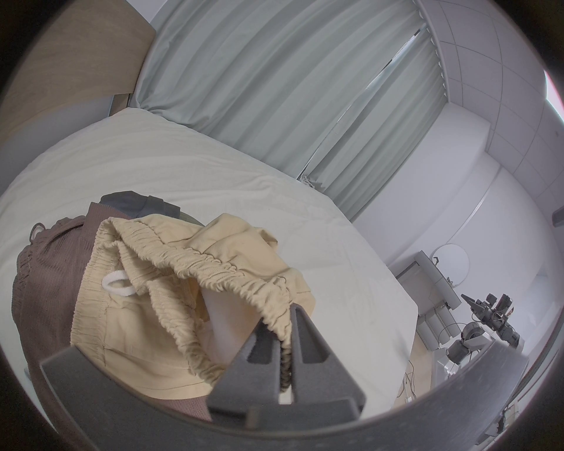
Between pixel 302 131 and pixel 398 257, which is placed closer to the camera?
pixel 302 131

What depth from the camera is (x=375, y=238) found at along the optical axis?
2078 mm

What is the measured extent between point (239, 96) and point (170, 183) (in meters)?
0.871

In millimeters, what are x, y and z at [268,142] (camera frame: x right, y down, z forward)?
(-103, -636, 1079)

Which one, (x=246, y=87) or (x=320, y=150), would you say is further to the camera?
(x=320, y=150)

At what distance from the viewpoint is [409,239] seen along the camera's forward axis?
180.1cm

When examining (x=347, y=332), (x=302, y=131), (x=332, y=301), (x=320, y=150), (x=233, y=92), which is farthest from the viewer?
(x=320, y=150)

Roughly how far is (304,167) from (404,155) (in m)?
1.583

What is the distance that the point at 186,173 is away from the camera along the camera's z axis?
0.406 meters

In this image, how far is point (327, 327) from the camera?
30.6cm

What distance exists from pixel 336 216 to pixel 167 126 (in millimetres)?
1295

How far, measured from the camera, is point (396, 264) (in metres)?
2.018

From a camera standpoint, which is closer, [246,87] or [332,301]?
[332,301]

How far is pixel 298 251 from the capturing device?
47.1 cm

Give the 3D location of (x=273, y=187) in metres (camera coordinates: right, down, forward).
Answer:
(-0.044, -0.207, 0.803)

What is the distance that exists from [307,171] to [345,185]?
60.5 cm

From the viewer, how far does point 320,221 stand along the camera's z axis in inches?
32.81

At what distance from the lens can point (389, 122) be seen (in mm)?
1222

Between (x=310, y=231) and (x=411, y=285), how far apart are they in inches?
98.22

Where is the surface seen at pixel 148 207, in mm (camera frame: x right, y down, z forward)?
(-215, -30, 196)

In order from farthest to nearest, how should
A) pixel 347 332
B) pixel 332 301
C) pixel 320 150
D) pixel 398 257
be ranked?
pixel 398 257 > pixel 320 150 > pixel 332 301 > pixel 347 332

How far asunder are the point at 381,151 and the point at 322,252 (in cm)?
168.1

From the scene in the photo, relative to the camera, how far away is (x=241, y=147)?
1033 mm
